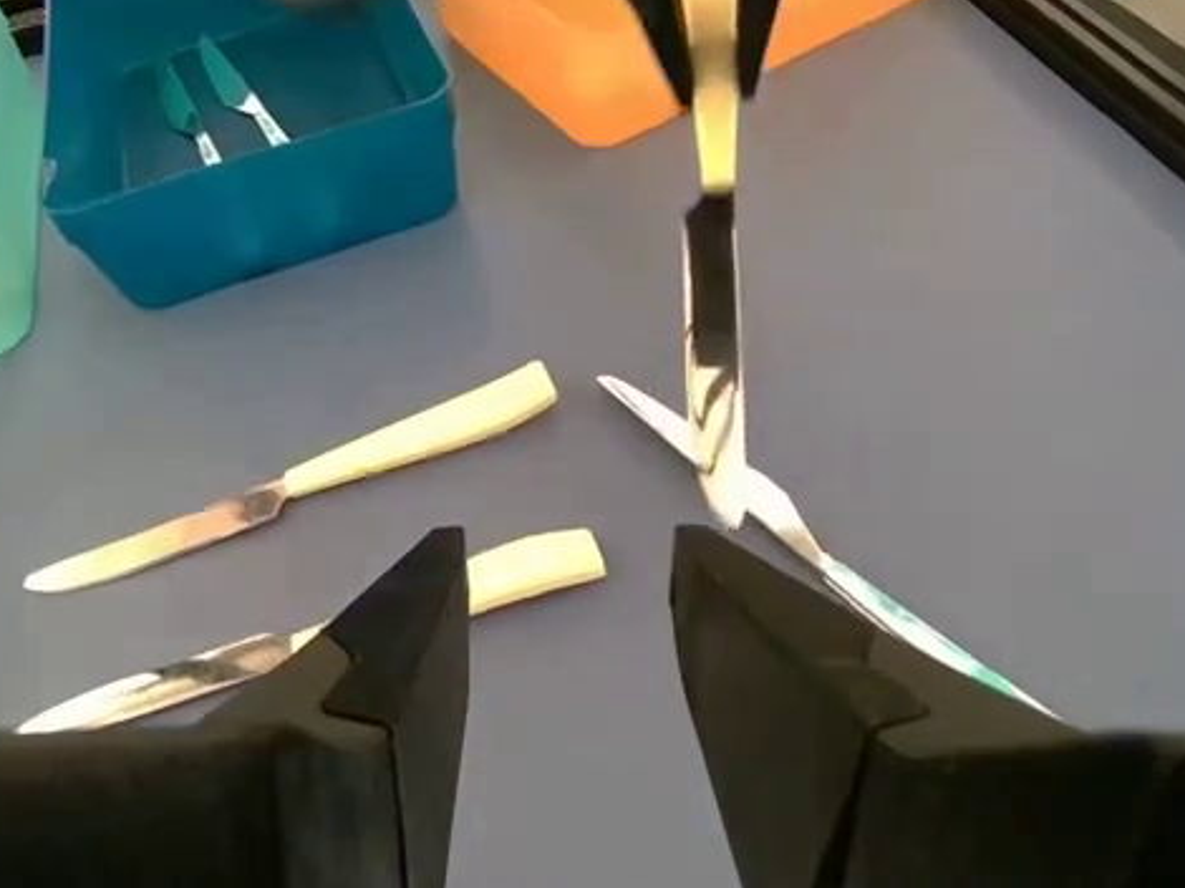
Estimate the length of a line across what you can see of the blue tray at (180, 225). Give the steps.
Real size ~ 18.9 cm
Opposite edges: (46, 147), (452, 147)
Size in the image = 452 - 46 = 406 px
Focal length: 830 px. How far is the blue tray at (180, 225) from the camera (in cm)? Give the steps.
Distance = focal length * real size / size in the image = 830 * 18.9 / 406 = 38.6 cm
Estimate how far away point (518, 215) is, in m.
0.396
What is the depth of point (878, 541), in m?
0.277
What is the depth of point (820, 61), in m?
0.434
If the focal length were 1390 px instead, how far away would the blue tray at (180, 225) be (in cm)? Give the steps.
Distance = focal length * real size / size in the image = 1390 * 18.9 / 406 = 64.7 cm
